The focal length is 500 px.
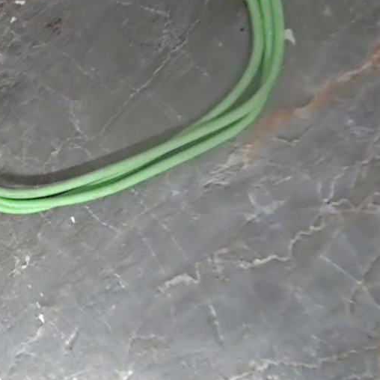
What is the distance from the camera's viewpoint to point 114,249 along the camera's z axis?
21.3 centimetres

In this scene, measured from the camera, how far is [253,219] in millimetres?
222

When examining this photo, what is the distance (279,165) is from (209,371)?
0.266 ft

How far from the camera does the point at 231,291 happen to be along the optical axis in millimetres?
222

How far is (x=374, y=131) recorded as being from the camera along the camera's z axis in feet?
0.746

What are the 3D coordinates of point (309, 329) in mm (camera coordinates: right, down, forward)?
(40, 49, 229)

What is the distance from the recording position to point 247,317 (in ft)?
0.735

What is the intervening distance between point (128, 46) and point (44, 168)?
58mm

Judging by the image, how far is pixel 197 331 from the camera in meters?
0.221

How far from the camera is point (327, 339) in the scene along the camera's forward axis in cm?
23.0

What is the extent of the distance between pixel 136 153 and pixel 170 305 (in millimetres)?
59

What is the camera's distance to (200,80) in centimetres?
21.4

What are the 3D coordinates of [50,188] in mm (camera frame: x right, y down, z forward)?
(-54, 0, 199)

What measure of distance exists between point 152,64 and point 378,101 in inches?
3.25

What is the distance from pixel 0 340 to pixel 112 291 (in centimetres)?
5.2

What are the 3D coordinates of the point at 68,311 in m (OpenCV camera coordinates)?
(-0.050, 0.048, 0.211)

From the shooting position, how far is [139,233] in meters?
0.214
